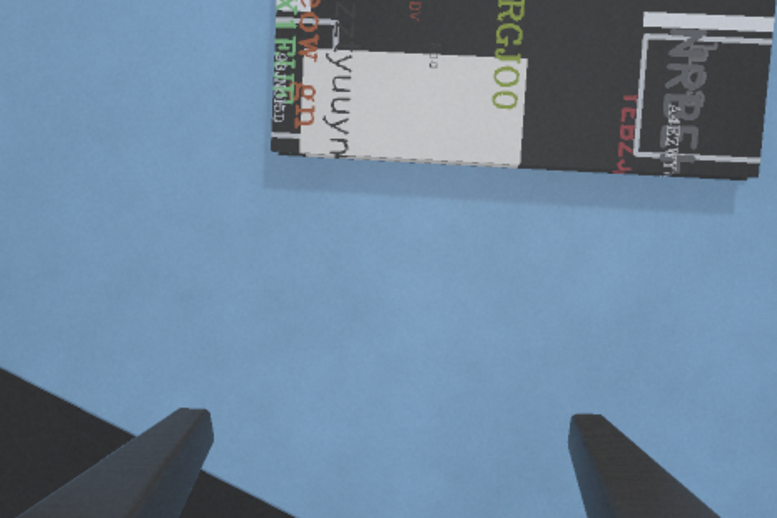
- Calculate the gripper-frame translation, excluding approach, that aligns the gripper with the book. Answer in cm.
- 4.8 cm to the right and 9.2 cm up to line up with the book.
- Vertical offset of point <410, 455> w.r.t. gripper axis, tool frame. Answer in cm.
- I'd say 7.3 cm down.
- image from the wrist: is it up or down to get on point <570, 208>
- The answer is up.
- Which way to point <570, 208> from the tool tip, left or right?
- That's right.
- Is the gripper going to be short of point <410, 455> even after moving 3.2 cm in the direction it points?
- yes
- How far does the TCP still need to travel forward to reach the level of the book? Answer in cm.
- Around 12.7 cm to go.
- In the approach direction, what's the distance between the fingertips and point <570, 208>? Answer in cm.
- Approx. 11.2 cm.
